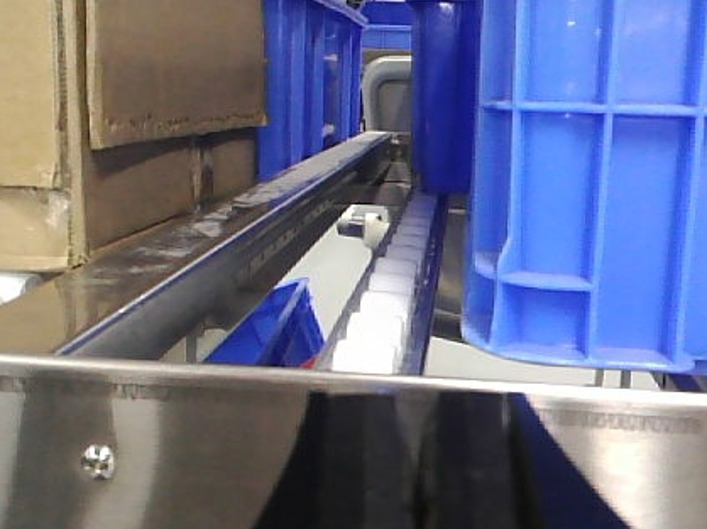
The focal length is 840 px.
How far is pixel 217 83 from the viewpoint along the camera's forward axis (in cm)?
55.4

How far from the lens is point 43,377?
0.735 feet

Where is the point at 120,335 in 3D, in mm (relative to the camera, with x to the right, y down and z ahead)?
(-79, 24, 295)

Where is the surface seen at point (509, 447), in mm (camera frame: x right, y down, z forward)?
(19, 22, 100)

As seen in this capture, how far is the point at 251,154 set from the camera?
67.0 cm

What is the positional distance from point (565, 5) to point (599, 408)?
123 millimetres

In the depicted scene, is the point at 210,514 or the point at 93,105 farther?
the point at 93,105

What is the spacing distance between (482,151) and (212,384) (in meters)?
0.125

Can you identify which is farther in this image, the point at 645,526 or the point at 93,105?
the point at 93,105

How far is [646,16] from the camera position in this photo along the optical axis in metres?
0.246

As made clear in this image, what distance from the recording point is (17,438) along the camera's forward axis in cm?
22.5

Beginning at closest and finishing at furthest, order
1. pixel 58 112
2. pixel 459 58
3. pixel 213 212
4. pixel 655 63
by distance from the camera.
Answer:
pixel 655 63 < pixel 58 112 < pixel 213 212 < pixel 459 58

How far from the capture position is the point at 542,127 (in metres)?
0.264

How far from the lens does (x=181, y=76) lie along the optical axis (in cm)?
48.9

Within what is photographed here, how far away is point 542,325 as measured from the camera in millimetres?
281

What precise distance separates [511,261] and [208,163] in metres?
0.330

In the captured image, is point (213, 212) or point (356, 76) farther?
point (356, 76)

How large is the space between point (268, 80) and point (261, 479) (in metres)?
0.518

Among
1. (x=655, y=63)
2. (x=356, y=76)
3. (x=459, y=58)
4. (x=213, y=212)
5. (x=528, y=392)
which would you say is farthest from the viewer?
(x=356, y=76)

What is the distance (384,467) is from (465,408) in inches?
0.74

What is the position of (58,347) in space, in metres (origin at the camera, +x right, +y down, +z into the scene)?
(-0.086, 0.024, 0.258)

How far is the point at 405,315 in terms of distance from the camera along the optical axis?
1.044ft

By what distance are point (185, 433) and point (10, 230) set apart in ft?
0.707
